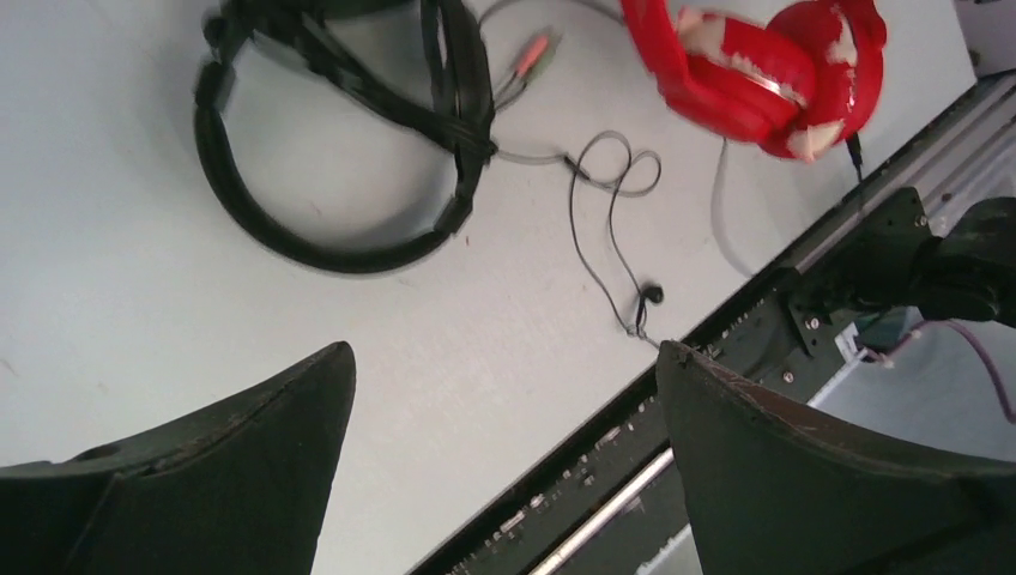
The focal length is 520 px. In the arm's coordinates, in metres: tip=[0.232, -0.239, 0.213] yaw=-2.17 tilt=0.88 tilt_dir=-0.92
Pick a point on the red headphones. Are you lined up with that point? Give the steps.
Red headphones: pixel (774, 84)
Going straight down, the gripper lands at: (397, 300)
Gap right in the image ≈ 0.174 m
Gap up in the image ≈ 0.116 m
Image right, in the arm's axes = (cos(yaw), sin(yaw)) = (cos(-2.17), sin(-2.17)) = (-0.564, -0.826)
Image up, in the arm's axes = (-sin(yaw), cos(yaw)) = (0.826, -0.564)
Move = gap right × image right + gap up × image up = 0.174 × (-0.564, -0.826) + 0.116 × (0.826, -0.564) = (-0.002, -0.209) m
Goal = tip + move = (0.232, -0.239) + (-0.002, -0.209) = (0.230, -0.448) m
Length of the move = √((-0.002)² + (-0.209)²) = 0.209 m
Lined up (within 0.02 m)? 0.209 ≥ 0.02, so no
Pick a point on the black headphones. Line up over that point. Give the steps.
Black headphones: pixel (457, 114)
Going straight down, the gripper lands at: (397, 300)
Gap right in the image ≈ 0.024 m
Gap up in the image ≈ 0.106 m
Image right, in the arm's axes = (cos(yaw), sin(yaw)) = (cos(-2.17), sin(-2.17)) = (-0.564, -0.826)
Image up, in the arm's axes = (-sin(yaw), cos(yaw)) = (0.826, -0.564)
Move = gap right × image right + gap up × image up = 0.024 × (-0.564, -0.826) + 0.106 × (0.826, -0.564) = (0.074, -0.080) m
Goal = tip + move = (0.232, -0.239) + (0.074, -0.080) = (0.306, -0.319) m
Length of the move = √(0.074² + (-0.080)²) = 0.109 m
Lined up before moving (within 0.02 m)? 0.109 ≥ 0.02, so no
